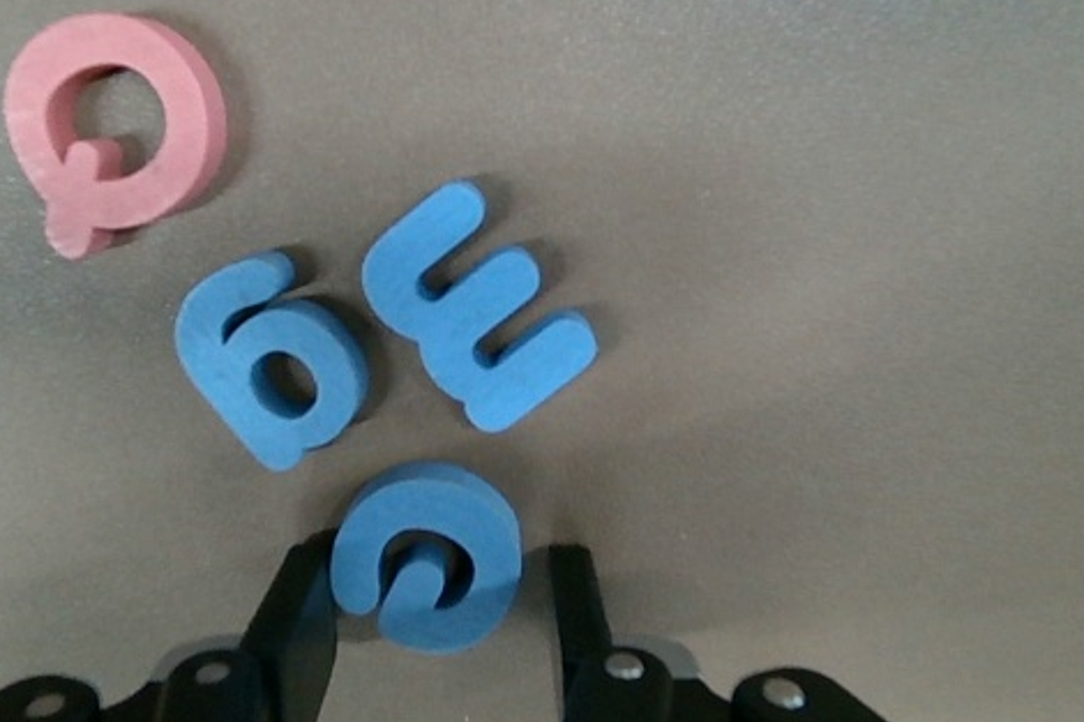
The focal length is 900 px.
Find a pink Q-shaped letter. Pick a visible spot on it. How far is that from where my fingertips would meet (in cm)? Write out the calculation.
Where the fingertips would meet: pixel (435, 591), depth ≈ 16.4 cm
Pink Q-shaped letter: pixel (77, 176), depth ≈ 13.7 cm
Forward = object depth − fingertip depth = 13.7 − 16.4 = -2.7 cm
Right of the fingertips ≈ -5.4 cm
Down from the fingertips ≈ -7.4 cm
Total distance = √(forward² + right² + down²) = √((-2.7)² + (-5.4)² + (-7.4)²) = 9.6 cm
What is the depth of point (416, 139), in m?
0.14
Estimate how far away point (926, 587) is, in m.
0.15
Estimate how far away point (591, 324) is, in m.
0.15
